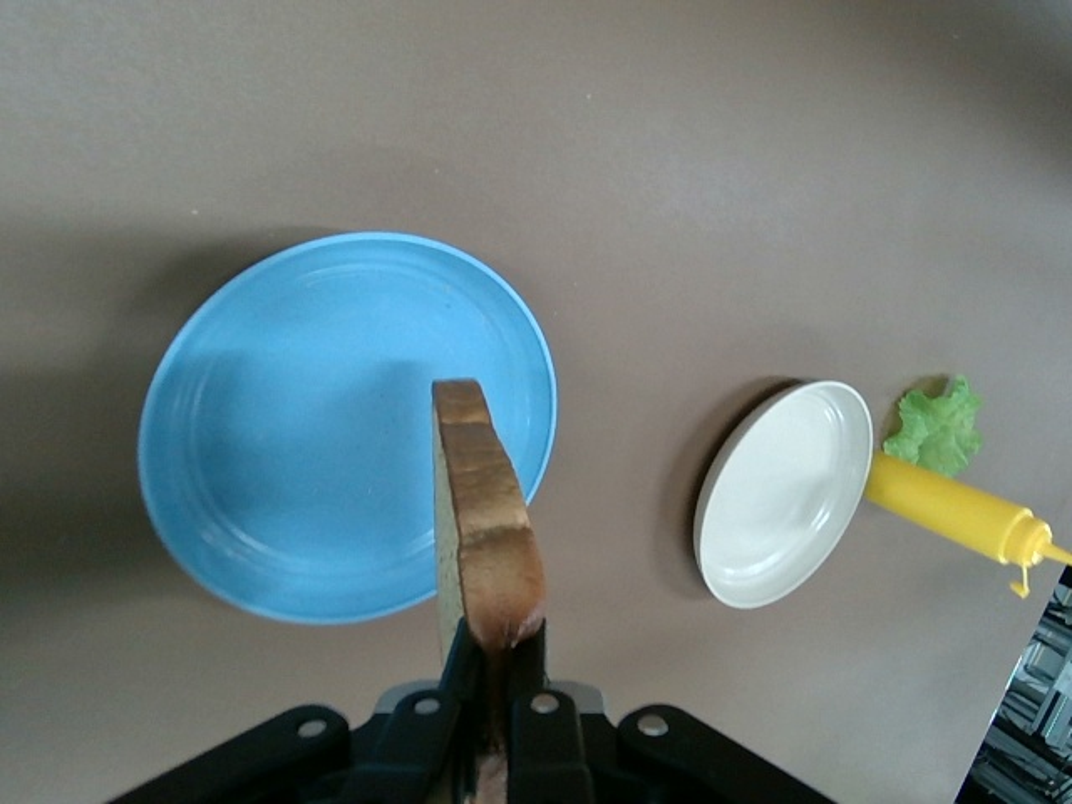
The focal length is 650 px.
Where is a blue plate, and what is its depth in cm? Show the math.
Pixel: (285, 439)
Opposite edges: (190, 574), (495, 275)
Size in pixels = sqrt((495 - 190)^2 + (574 - 275)^2) = 427 px
True size: about 19.9 cm
Depth = focal length * true size / size in pixels = 650 * 19.9 / 427 = 30.3 cm
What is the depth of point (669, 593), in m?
0.53
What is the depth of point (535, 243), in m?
0.35
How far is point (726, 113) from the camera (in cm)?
39.5
